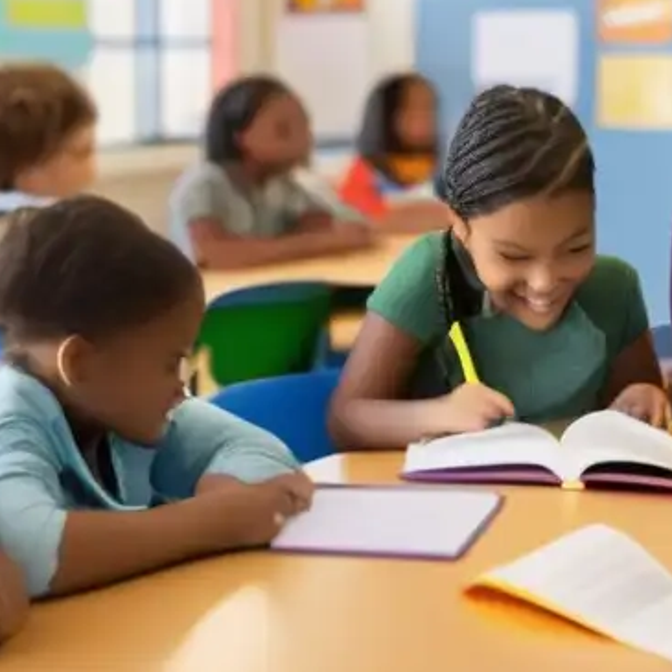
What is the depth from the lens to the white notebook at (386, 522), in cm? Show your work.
Edges: (289, 519), (487, 525)
True size across the view ≈ 17.9 cm
Apparent size = √((487 − 289)² + (525 − 519)²) = 198 px
Focal length ≈ 1630 px
Distance = focal length × true size ÷ apparent size = 1630 × 17.9 ÷ 198 = 147.4 cm
